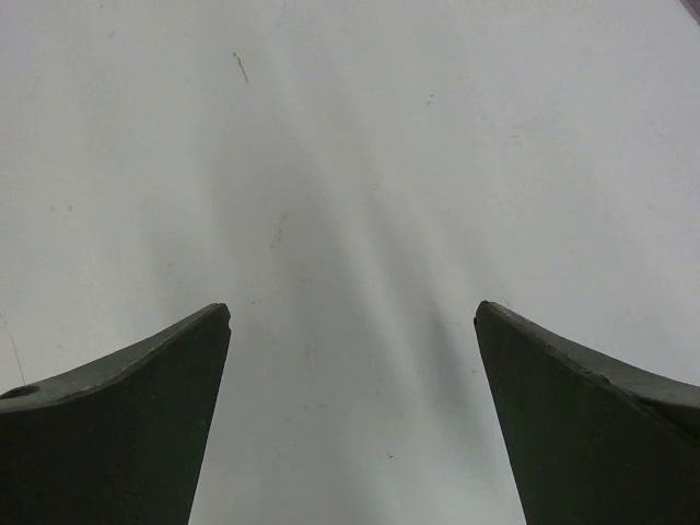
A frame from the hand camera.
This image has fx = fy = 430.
[request] I'd like the distance from the camera to the spot at pixel (92, 76). Answer in a sentence.
[reply] The camera sees the spot at pixel (92, 76) at a depth of 281 millimeters.
[request] Any idea how far the spot at pixel (58, 459) is from the spot at pixel (678, 45)? Answer in a sentence.
[reply] The real-world distance between the spot at pixel (58, 459) and the spot at pixel (678, 45) is approximately 315 millimeters.
[request] Tell me the distance from the viewpoint to the spot at pixel (136, 296). Answer in a sentence.
[reply] Relative to the camera, the spot at pixel (136, 296) sits at a depth of 243 millimeters.
